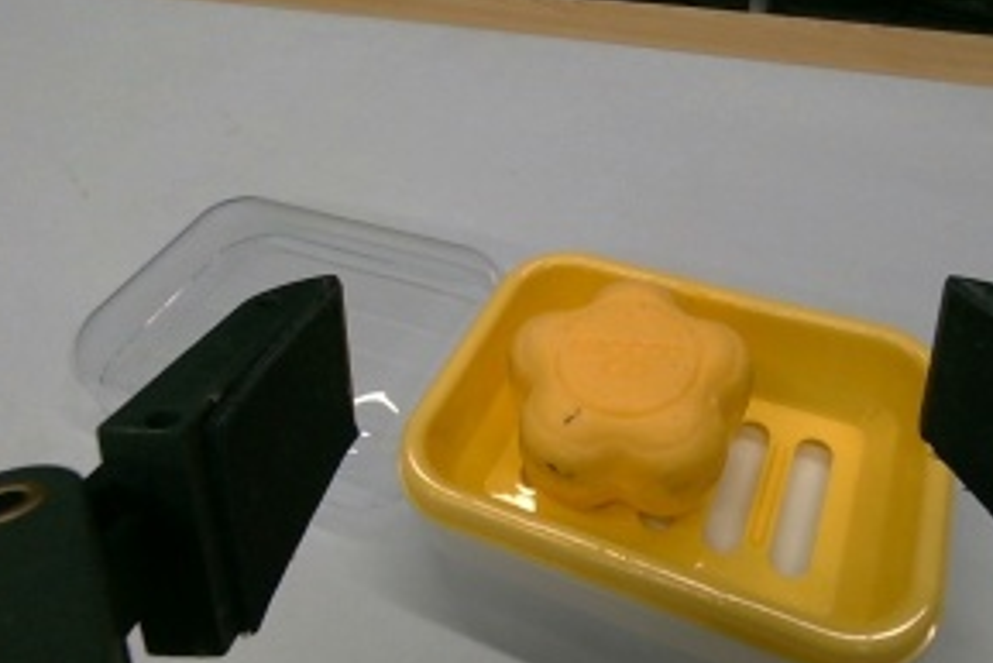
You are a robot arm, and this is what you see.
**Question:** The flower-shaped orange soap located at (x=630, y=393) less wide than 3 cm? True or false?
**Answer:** false

